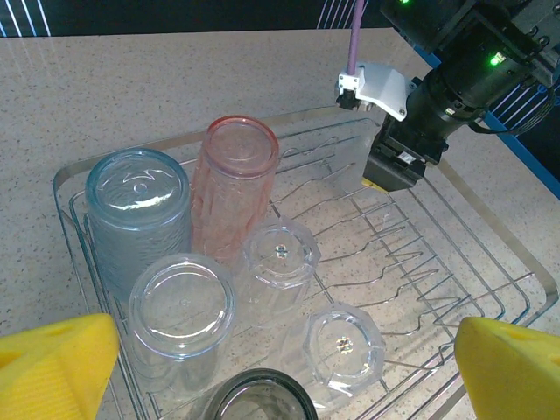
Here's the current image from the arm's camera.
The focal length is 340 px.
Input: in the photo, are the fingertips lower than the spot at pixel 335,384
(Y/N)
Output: N
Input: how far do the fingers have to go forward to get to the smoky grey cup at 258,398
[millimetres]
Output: approx. 44 millimetres
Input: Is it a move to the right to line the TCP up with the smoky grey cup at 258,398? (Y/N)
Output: N
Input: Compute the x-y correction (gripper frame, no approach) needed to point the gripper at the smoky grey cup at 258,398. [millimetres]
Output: left: 13 millimetres / down: 93 millimetres
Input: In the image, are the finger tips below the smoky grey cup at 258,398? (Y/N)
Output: N
